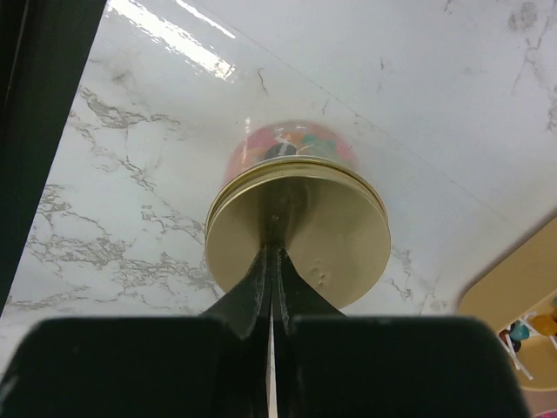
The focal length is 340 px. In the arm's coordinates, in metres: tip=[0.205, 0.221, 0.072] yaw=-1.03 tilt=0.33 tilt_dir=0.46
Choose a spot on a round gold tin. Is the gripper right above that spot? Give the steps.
Round gold tin: at (308, 204)
Where the gripper would land: (270, 186)
Error right in the picture ≈ 0.014 m
Error up in the picture ≈ 0.025 m (as if seen from straight overhead; perspective puts the point's pixel below the landing spot)
Picture right, in the arm's axes = (cos(yaw), sin(yaw)) = (cos(-1.03), sin(-1.03)) = (0.515, -0.857)
Picture up, in the arm's axes = (-sin(yaw), cos(yaw)) = (0.857, 0.515)
Move = error right × picture right + error up × picture up = 0.014 × (0.515, -0.857) + 0.025 × (0.857, 0.515) = (0.029, 0.001) m
Target = tip + move = (0.205, 0.221) + (0.029, 0.001) = (0.234, 0.222) m
Distance to move = √(0.029² + 0.001²) = 0.029 m
Lined up (within 0.02 m)? 0.029 ≥ 0.02, so no
